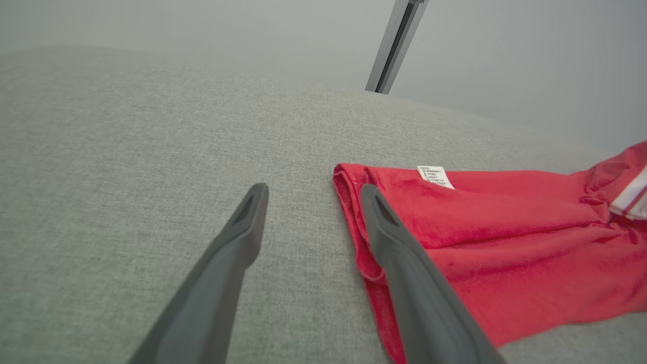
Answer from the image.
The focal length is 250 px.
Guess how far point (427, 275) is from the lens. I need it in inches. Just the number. 2.6
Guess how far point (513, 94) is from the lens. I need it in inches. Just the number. 27.3
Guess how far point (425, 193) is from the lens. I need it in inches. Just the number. 7.2
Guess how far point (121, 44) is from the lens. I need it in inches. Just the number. 21.7
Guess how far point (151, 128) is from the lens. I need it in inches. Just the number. 7.6
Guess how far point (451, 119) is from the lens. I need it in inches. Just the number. 13.2
